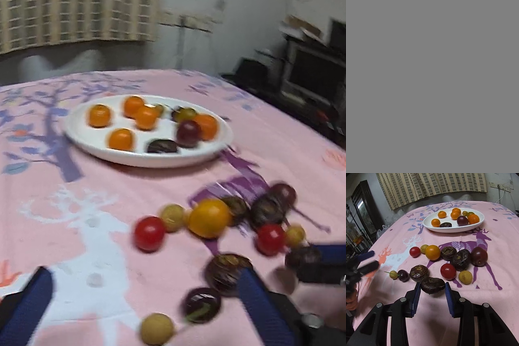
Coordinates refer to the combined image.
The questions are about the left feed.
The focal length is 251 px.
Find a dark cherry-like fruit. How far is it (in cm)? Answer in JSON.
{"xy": [202, 304], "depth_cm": 16.1}
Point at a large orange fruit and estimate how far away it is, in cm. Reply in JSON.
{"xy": [208, 218], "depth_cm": 22.2}
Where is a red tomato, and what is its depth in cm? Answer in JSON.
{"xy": [149, 233], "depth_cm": 21.0}
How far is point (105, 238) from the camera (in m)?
0.23
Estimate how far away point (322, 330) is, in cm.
5.8
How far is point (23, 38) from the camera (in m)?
0.72
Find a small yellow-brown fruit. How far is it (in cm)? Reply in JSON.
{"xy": [157, 328], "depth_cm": 14.8}
